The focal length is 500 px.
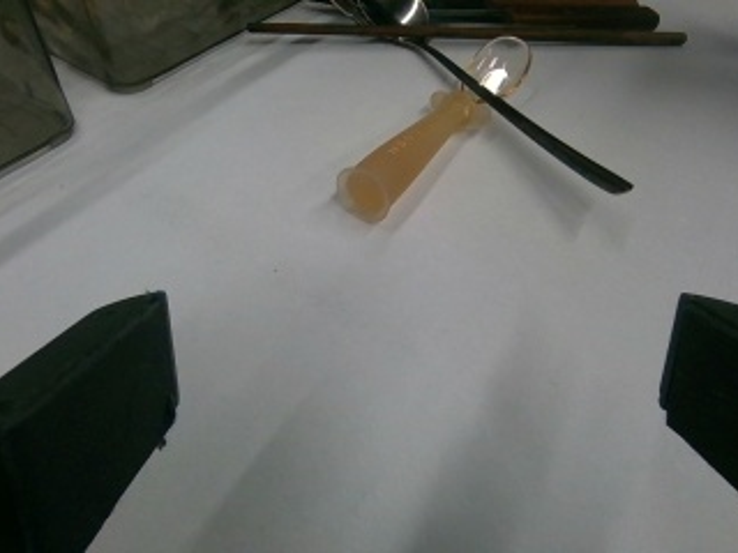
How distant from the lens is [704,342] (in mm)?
73

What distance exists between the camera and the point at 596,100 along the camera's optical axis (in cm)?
24.3

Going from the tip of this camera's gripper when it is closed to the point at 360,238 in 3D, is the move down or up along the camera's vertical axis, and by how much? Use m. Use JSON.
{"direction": "up", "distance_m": 0.020}

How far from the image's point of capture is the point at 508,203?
0.188 m

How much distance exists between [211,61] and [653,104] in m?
0.214

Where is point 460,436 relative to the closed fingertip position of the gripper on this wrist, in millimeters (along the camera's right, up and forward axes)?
(13, -34, 16)

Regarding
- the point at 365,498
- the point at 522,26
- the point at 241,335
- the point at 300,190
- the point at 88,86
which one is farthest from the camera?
the point at 522,26

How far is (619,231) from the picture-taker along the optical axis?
186 mm

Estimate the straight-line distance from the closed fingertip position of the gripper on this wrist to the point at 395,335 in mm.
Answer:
35

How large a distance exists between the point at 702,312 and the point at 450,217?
11.1 centimetres

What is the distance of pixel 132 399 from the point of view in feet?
0.232

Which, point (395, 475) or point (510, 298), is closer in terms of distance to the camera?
point (395, 475)

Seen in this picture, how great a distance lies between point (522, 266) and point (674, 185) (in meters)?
0.092

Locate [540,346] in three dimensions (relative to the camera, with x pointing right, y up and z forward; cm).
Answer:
(5.2, -2.1, 15.0)

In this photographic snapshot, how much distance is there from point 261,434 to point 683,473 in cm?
11.1

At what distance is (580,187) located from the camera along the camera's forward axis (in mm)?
199

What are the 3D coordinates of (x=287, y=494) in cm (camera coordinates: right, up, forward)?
(-1.9, -5.1, 11.6)

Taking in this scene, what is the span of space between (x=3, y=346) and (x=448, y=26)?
230mm

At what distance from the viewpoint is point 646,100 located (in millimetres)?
249

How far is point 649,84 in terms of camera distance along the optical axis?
0.259 m

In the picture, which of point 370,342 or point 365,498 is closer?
point 365,498

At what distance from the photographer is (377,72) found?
0.233 m

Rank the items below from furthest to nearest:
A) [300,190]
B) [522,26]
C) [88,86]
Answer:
[522,26]
[88,86]
[300,190]

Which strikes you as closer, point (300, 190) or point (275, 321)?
point (275, 321)

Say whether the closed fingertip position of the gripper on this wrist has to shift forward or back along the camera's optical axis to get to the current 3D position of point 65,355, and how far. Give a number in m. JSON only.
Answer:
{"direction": "back", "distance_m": 0.051}

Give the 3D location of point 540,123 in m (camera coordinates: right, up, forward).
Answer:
(0.078, 0.069, 0.224)

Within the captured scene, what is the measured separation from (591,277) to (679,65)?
187mm
